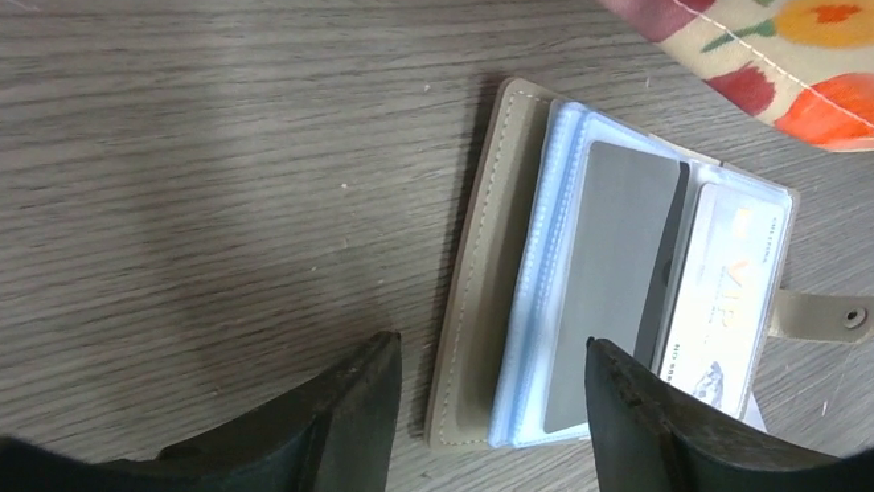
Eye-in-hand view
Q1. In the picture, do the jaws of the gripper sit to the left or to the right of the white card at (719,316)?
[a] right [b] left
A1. [b] left

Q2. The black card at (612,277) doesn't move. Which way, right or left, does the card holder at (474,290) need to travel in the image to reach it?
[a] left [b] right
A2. [b] right

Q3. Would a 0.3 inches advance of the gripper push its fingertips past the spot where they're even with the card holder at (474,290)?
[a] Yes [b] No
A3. [b] No

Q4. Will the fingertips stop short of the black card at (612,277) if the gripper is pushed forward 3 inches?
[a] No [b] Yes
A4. [a] No

